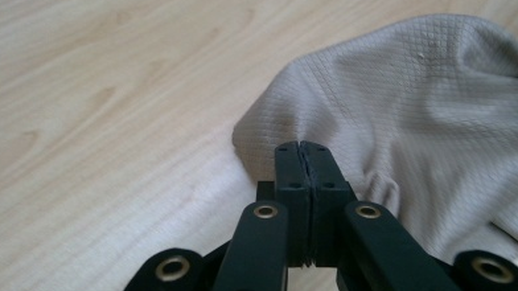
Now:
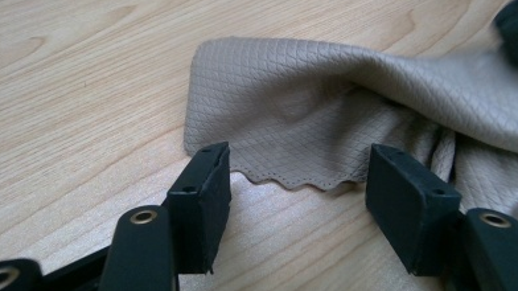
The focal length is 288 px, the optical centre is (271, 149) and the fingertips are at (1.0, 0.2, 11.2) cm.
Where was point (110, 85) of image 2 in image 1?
[105, 176]
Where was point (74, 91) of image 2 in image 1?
[75, 187]
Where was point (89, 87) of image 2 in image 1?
[87, 181]
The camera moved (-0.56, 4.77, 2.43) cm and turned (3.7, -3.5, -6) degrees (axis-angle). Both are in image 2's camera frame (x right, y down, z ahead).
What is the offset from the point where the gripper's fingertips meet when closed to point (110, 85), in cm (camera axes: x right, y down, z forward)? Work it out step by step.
Same point in image 1: (105, 176)
Lens distortion: small
Corrected for the turn = (105, 176) rotated by (-3.7, 3.5, 6) degrees = (124, 177)
Parallax in y = 177 − 85 = 92 px
Pixels from centre = 177 − 149 = 28 px
Depth = (focal length × move down − pixels from centre × move ahead) ÷ parallax = (288 × 4.77 − 28 × 2.43) ÷ 92 = (1373.76 − 68.04) ÷ 92 = 1305.72 ÷ 92 = 14.2 cm
Right of the camera = (x − centre x) × depth ÷ focal length = (110 − 271) × 14.2 ÷ 288 = -7.9 cm
Down from the camera = (y − centre y) × depth ÷ focal length = (85 − 149) × 14.2 ÷ 288 = -3.2 cm
Offset = (right, down, depth) − fingertips = (-7.9, -3.2, 14.2) − (1.0, 0.2, 11.2) = (-8.9, -3.4, 3.0) cm
Between the fingers? no
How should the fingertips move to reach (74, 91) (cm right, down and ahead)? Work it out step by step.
Same point in image 1: (75, 187)
Lens distortion: small
Corrected for the turn = (75, 187) rotated by (-3.7, 3.5, 6) degrees = (95, 185)
Parallax in y = 185 − 91 = 94 px
Pixels from centre = 185 − 149 = 36 px
Depth = (focal length × move down − pixels from centre × move ahead) ÷ parallax = (288 × 4.77 − 36 × 2.43) ÷ 94 = (1373.76 − 87.48) ÷ 94 = 1286.28 ÷ 94 = 13.7 cm
Right of the camera = (x − centre x) × depth ÷ focal length = (74 − 271) × 13.7 ÷ 288 = -9.4 cm
Down from the camera = (y − centre y) × depth ÷ focal length = (91 − 149) × 13.7 ÷ 288 = -2.8 cm
Offset = (right, down, depth) − fingertips = (-9.4, -2.8, 13.7) − (1.0, 0.2, 11.2) = (-10.4, -3.0, 2.5) cm
Between the fingers? no
